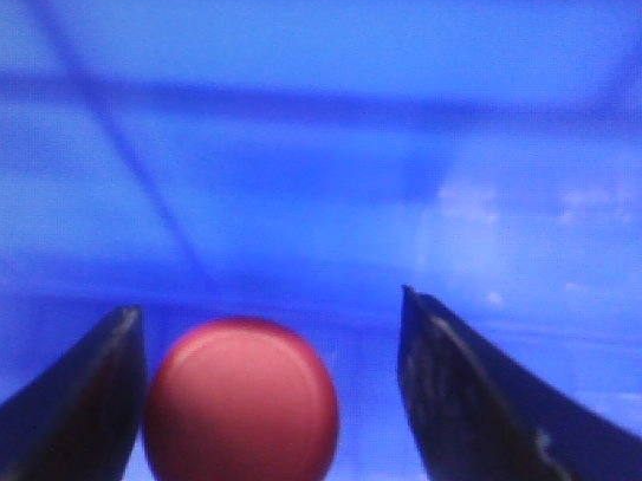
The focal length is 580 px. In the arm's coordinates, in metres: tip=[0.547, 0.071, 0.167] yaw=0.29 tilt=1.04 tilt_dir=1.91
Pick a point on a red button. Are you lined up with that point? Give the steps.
Red button: at (241, 401)
Spot straight below the gripper: (274, 351)
Error right in the picture ≈ -0.007 m
Error up in the picture ≈ -0.009 m
Picture right, in the arm's axes = (cos(yaw), sin(yaw)) = (cos(0.29), sin(0.29)) = (0.958, 0.286)
Picture up, in the arm's axes = (-sin(yaw), cos(yaw)) = (-0.286, 0.958)
Move = error right · picture right + error up · picture up = -0.007 · (0.958, 0.286) + (-0.009) · (-0.286, 0.958) = (-0.004, -0.011) m
Goal = tip + move = (0.547, 0.071) + (-0.004, -0.011) = (0.543, 0.060) m
Distance to move = √((-0.004)² + (-0.011)²) = 0.012 m
Lined up (within 0.02 m)? 0.012 < 0.02, so yes
